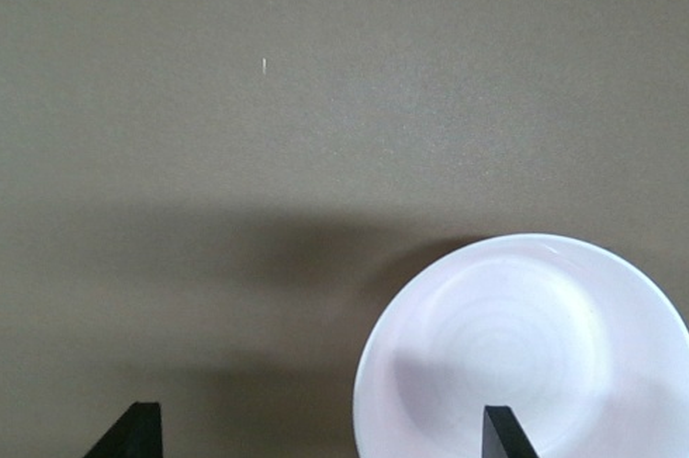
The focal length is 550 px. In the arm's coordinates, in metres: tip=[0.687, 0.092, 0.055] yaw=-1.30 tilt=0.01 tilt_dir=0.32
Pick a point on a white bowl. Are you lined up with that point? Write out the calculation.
White bowl: pixel (540, 323)
Where the gripper would land: (334, 348)
Offset right in the picture ≈ 0.085 m
Offset up in the picture ≈ 0.008 m
Picture right, in the arm's axes = (cos(yaw), sin(yaw)) = (cos(-1.30), sin(-1.30)) = (0.267, -0.964)
Picture up, in the arm's axes = (-sin(yaw), cos(yaw)) = (0.964, 0.267)
Move = offset right × picture right + offset up × picture up = 0.085 × (0.267, -0.964) + 0.008 × (0.964, 0.267) = (0.030, -0.080) m
Goal = tip + move = (0.687, 0.092) + (0.030, -0.080) = (0.717, 0.012) m
Length of the move = √(0.030² + (-0.080)²) = 0.085 m
Lined up (within 0.02 m)? 0.085 ≥ 0.02, so no
